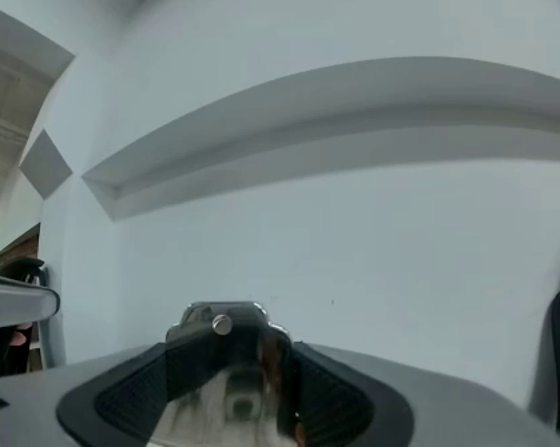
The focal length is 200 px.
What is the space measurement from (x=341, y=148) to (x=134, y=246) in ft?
2.287

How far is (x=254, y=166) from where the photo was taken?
52.6cm

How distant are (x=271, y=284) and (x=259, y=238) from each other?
0.115 m

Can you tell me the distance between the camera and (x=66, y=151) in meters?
0.447

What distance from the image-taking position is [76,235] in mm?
461

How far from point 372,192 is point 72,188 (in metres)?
0.909

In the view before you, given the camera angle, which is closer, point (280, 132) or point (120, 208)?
point (280, 132)

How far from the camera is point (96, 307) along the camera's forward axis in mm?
475

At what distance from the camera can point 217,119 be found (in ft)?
1.498

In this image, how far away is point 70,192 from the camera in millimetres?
458

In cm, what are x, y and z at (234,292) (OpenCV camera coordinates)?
(-10.8, 17.2, 46.9)

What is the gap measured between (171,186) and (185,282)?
311mm

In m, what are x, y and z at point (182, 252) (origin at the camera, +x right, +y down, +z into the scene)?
(-0.276, 0.082, 0.523)

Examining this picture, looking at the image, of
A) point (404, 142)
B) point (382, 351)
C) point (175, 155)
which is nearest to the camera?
point (382, 351)

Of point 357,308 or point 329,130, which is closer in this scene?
point 357,308

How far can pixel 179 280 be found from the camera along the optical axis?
50.8cm

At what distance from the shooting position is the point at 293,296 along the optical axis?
0.442m

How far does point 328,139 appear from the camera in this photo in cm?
49.8

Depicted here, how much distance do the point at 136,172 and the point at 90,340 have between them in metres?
0.636

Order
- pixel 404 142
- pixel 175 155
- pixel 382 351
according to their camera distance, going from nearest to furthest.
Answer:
1. pixel 382 351
2. pixel 404 142
3. pixel 175 155

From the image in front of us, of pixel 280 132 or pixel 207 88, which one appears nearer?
pixel 207 88

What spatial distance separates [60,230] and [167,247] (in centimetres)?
41.4

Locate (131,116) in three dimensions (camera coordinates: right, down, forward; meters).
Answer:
(-0.417, -0.338, 0.466)
